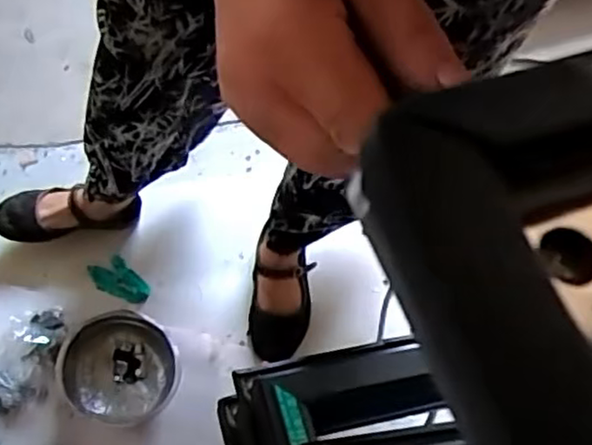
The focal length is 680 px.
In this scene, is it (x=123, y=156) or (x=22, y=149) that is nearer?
(x=123, y=156)

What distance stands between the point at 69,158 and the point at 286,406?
0.684 m

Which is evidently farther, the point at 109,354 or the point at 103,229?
the point at 103,229

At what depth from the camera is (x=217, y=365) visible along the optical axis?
1.077 metres

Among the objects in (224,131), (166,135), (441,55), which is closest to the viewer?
(441,55)

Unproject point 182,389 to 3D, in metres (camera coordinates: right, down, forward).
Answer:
(-0.172, 0.257, 1.018)

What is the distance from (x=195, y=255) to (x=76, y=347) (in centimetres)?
28.0

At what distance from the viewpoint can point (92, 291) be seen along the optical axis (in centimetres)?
110.2

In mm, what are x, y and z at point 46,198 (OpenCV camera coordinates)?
(-410, -41, 1070)

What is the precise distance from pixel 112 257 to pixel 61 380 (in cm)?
24.2

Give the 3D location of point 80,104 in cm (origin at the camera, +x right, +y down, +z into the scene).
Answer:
(-41.9, -23.4, 128.4)

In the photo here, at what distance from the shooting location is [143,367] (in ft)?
3.434

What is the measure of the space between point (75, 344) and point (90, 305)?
87 mm

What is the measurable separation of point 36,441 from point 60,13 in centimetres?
85.6

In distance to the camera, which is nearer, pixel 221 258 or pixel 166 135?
pixel 166 135

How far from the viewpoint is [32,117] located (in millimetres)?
1234

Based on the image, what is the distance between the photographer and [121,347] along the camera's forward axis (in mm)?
1053

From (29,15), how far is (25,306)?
64.1cm

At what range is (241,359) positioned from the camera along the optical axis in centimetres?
110.7

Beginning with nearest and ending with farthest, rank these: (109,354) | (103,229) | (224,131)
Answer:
(109,354), (103,229), (224,131)

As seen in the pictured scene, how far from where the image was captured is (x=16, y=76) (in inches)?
49.94

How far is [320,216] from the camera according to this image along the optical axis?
97.3 centimetres

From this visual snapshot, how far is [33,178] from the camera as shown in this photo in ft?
3.889
